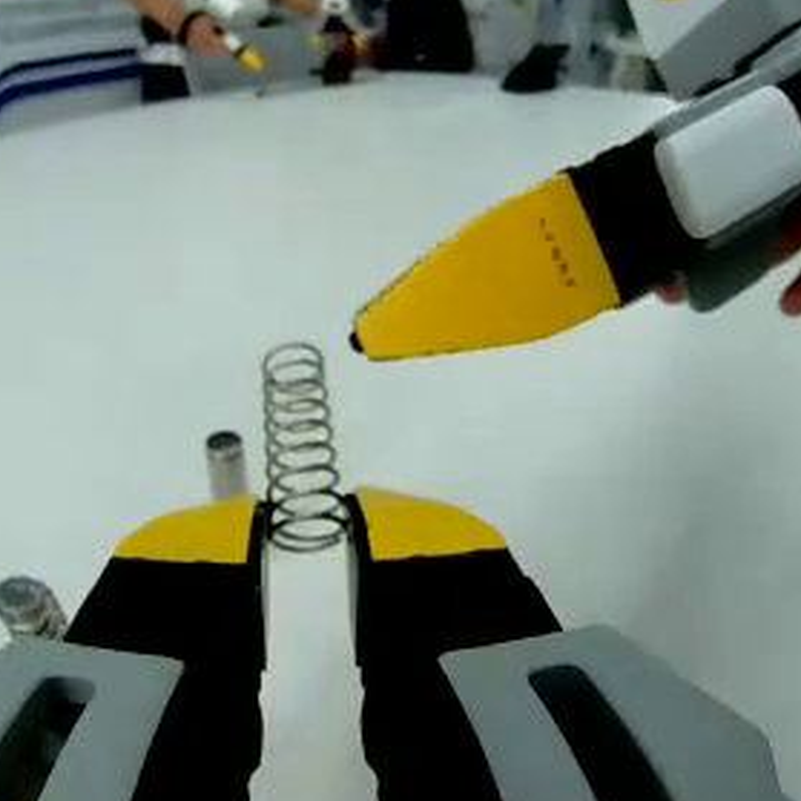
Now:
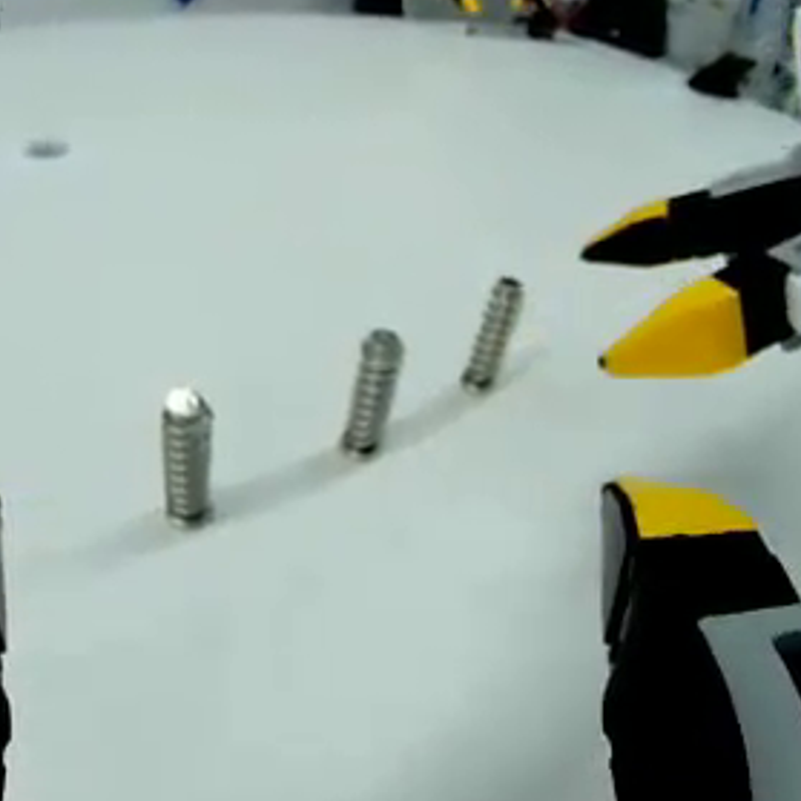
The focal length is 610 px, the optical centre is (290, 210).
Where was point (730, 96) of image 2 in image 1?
[549, 87]
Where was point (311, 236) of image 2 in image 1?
[41, 396]
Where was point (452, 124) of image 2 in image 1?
[229, 204]
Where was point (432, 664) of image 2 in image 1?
out of view
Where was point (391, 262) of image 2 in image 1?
[138, 410]
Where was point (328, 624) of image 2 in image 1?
out of view
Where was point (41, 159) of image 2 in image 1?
out of view
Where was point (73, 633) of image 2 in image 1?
out of view
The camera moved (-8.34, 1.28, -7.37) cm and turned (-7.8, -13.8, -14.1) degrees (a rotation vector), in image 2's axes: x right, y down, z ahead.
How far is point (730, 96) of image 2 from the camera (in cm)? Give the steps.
In image 1: (549, 87)
Lens distortion: too large to triangulate
Depth ≈ 120.4 cm
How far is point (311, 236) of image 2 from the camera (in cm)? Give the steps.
In image 1: (41, 396)
Lens distortion: too large to triangulate
Depth ≈ 39.1 cm
